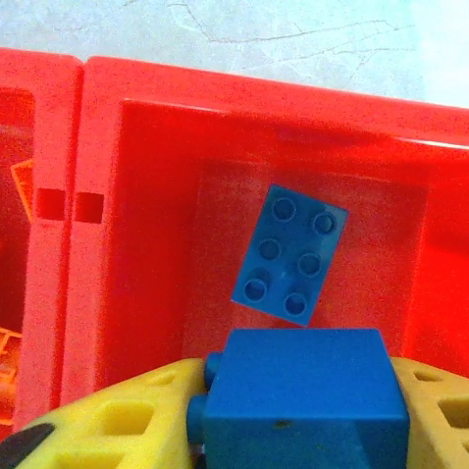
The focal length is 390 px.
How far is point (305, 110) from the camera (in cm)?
8.8
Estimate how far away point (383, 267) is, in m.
0.166
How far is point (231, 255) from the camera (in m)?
0.165
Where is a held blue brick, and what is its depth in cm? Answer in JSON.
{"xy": [298, 393], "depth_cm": 7.2}
